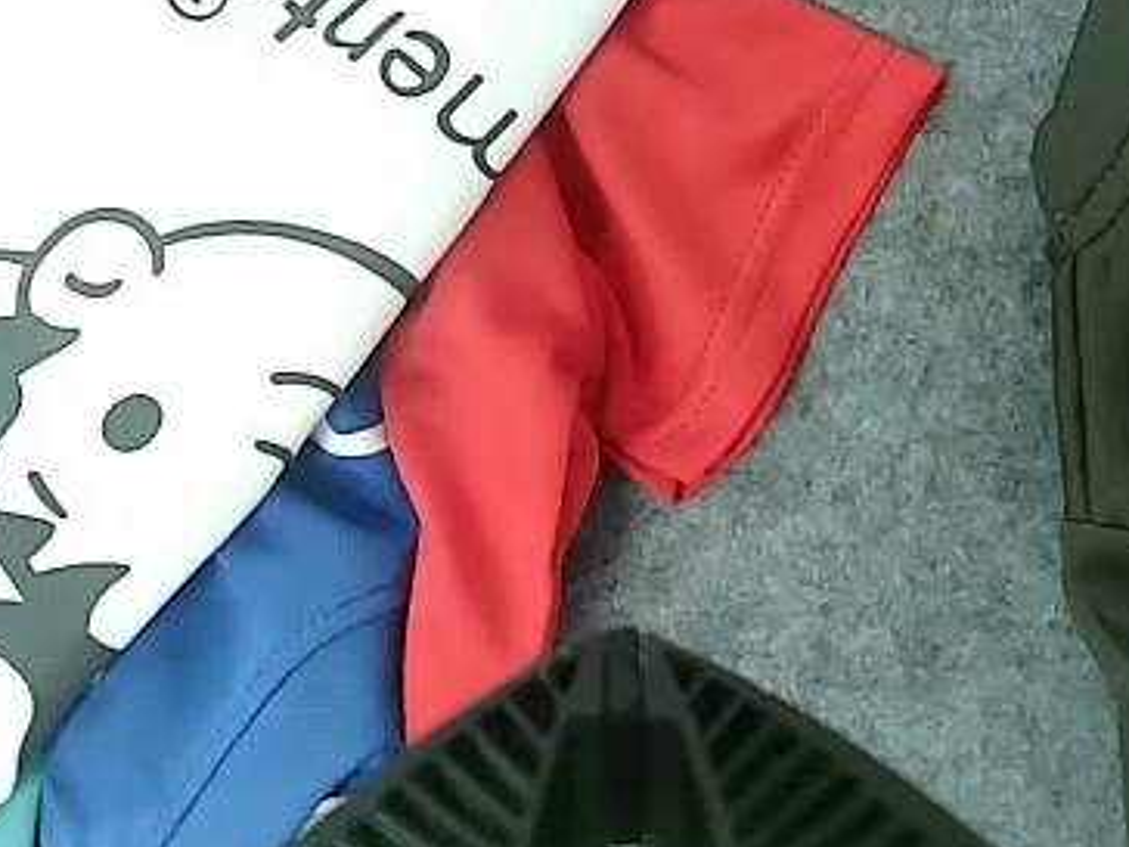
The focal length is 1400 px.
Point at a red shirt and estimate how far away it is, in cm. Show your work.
Position in the image: (621, 308)
Edge pixels: (406, 617), (836, 17)
Size in the image = sqrt((836 - 406)**2 + (617 - 17)**2) = 738 px
Real size ~ 14.3 cm
Depth = focal length * real size / size in the image = 1400 * 14.3 / 738 = 27.1 cm
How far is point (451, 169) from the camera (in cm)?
25.1
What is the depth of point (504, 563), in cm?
25.0
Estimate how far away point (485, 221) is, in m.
0.26
